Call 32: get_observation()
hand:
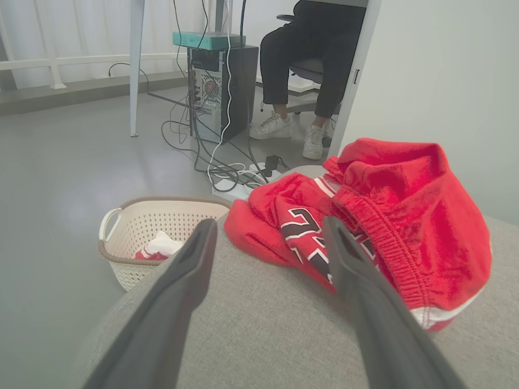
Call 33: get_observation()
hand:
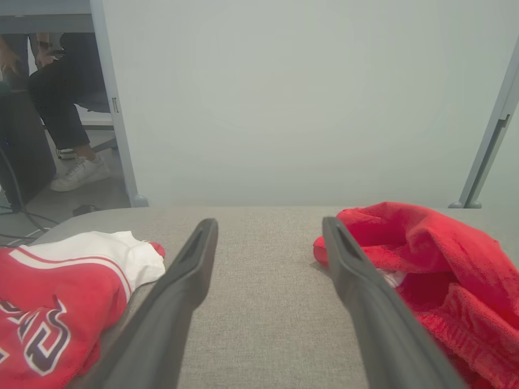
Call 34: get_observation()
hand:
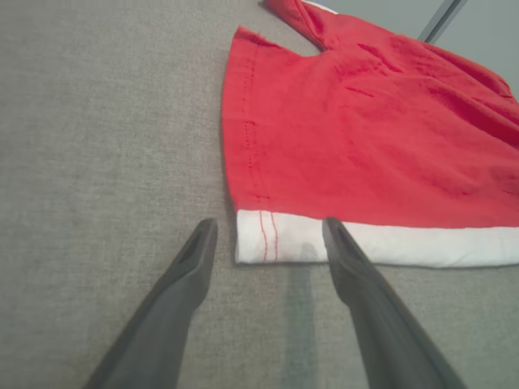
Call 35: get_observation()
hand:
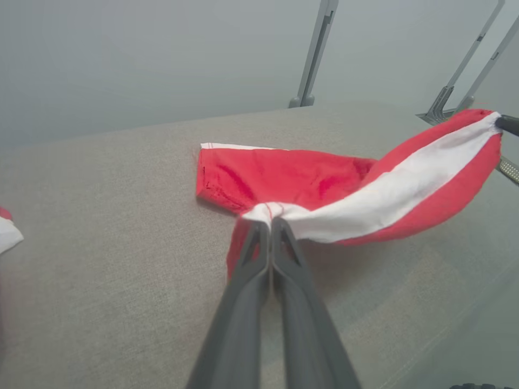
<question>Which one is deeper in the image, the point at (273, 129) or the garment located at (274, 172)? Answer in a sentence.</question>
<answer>The point at (273, 129) is the more distant one.</answer>
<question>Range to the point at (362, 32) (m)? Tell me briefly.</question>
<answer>Approximately 0.860 m.</answer>
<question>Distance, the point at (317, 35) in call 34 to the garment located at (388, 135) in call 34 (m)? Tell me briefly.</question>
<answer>Best guess: 0.127 m.</answer>
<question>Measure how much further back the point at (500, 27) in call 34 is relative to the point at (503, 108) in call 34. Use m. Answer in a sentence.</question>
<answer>The point at (500, 27) in call 34 is 0.451 m farther back.</answer>
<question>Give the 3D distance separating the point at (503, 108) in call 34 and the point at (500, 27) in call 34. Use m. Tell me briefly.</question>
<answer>Around 0.756 m.</answer>
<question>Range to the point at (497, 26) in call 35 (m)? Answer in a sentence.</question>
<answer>The point at (497, 26) in call 35 sits about 1.100 m away.</answer>
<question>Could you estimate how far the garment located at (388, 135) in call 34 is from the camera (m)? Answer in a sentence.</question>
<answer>Its depth is about 0.178 m.</answer>
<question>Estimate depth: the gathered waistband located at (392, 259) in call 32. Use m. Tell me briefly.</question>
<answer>About 0.168 m.</answer>
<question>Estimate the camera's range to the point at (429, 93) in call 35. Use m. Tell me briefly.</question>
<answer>Approximately 1.331 m.</answer>
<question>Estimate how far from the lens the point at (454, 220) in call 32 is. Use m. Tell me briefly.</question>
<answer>Close to 0.167 m.</answer>
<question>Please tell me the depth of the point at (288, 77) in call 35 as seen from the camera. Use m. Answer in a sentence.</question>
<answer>It's 0.845 m away.</answer>
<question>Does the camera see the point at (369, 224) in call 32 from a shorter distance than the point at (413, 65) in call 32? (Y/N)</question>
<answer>Y</answer>
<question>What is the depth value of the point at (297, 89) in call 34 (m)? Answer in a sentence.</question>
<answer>The camera is 0.171 m from the point at (297, 89) in call 34.</answer>
